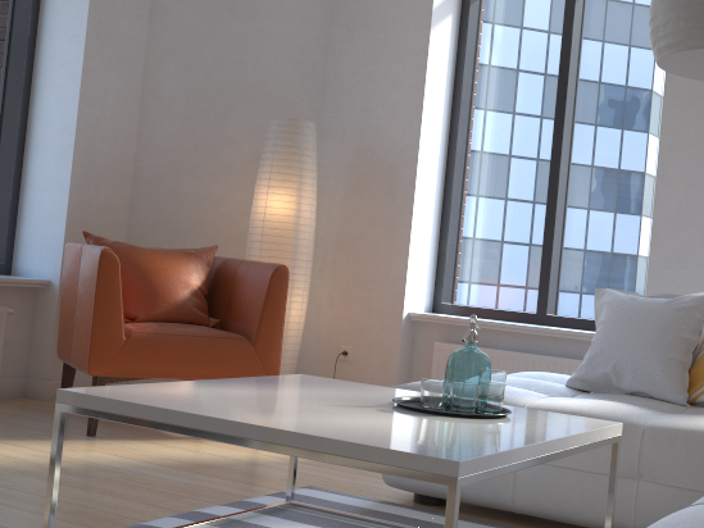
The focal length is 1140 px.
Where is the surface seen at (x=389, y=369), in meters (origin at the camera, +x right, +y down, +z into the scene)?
(0.20, 0.57, 6.10)

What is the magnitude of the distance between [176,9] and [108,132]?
799 mm

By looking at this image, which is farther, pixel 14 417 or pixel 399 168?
pixel 399 168

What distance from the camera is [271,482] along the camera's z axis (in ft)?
13.8

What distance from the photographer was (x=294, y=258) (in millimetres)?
5852

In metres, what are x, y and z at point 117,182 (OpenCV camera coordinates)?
(-1.24, -0.43, 6.07)

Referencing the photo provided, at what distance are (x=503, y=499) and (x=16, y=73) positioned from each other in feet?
11.7

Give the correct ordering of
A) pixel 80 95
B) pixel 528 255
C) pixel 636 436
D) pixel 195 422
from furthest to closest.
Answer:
pixel 528 255 > pixel 80 95 > pixel 636 436 > pixel 195 422

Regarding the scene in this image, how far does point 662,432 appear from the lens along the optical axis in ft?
11.6

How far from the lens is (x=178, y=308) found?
5218mm

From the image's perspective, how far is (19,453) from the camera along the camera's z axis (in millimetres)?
4330

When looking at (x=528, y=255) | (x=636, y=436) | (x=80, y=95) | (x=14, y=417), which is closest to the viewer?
(x=636, y=436)

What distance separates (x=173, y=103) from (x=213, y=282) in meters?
1.15

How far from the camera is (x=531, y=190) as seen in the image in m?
6.24

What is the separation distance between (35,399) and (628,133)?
11.0 feet

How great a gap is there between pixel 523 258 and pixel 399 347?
86 centimetres

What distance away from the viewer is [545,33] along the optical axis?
6242mm

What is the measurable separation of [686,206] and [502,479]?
2140 millimetres

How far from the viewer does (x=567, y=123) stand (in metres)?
6.07

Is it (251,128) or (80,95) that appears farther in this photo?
(251,128)

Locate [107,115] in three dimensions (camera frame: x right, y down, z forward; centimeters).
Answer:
(-127, -77, 596)

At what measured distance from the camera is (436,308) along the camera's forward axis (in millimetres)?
6356

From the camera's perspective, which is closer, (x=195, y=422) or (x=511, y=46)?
(x=195, y=422)
